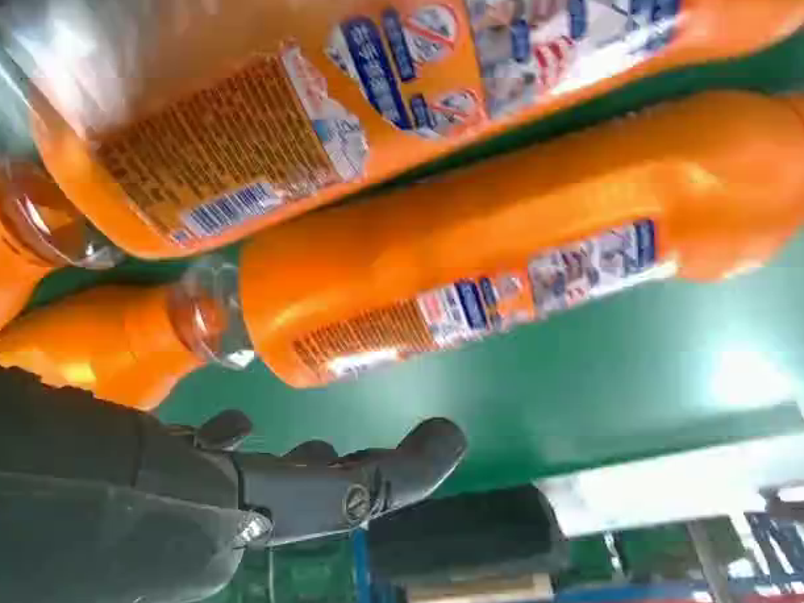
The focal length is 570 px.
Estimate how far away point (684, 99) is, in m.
0.227
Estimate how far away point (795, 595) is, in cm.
188.9
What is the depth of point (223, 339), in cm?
29.8
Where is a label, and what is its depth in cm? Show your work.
Location: (257, 141)
Edge pixels: (135, 206), (336, 102)
Size in pixels = √((336 − 135)² + (206 − 102)²) = 226 px
Physical size ≈ 7.4 cm
Depth = focal length × physical size ÷ size in pixels = 570 × 7.4 ÷ 226 = 18.7 cm
